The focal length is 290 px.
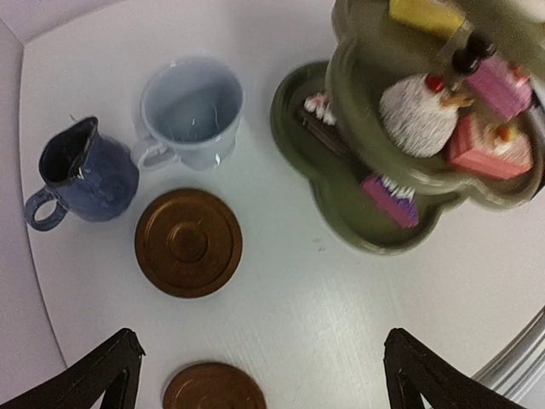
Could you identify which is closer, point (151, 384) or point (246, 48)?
point (151, 384)

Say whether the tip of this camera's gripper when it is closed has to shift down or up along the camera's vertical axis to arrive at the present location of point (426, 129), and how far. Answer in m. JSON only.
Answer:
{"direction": "up", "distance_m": 0.097}

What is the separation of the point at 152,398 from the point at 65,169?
0.251 m

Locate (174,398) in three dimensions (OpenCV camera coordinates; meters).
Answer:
(-0.093, 0.207, 0.243)

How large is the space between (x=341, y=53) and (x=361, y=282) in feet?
0.751

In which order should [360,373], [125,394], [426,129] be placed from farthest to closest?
[360,373] → [426,129] → [125,394]

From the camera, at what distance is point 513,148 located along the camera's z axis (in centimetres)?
15.1

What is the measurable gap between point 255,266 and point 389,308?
16.0 cm

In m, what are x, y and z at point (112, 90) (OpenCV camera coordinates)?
(-0.189, -0.136, 0.311)

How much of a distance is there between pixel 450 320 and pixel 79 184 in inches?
17.23

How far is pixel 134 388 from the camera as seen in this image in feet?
0.271

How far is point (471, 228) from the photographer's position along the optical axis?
1.048 ft

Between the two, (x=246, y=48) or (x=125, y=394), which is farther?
(x=246, y=48)

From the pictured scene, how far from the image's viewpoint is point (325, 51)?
13.69 inches

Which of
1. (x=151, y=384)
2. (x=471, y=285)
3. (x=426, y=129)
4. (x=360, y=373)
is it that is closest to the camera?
(x=426, y=129)

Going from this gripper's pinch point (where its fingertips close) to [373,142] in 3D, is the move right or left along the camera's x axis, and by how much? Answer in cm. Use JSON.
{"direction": "right", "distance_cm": 6.8}

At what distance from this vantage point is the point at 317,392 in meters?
0.265

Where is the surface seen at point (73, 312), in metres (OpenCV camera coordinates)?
(-0.212, 0.126, 0.258)

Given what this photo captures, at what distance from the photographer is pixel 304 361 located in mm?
272

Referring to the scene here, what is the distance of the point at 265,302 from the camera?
11.08 inches

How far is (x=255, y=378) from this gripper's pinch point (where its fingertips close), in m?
0.218

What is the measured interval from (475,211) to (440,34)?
0.243 m

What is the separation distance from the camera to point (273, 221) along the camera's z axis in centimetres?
29.8

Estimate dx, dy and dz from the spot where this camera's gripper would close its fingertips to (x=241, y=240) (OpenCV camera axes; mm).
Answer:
(-22, -12, 191)

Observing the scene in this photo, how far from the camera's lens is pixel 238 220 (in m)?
0.295

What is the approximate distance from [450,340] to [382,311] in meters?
0.120

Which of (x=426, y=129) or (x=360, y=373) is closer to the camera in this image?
(x=426, y=129)
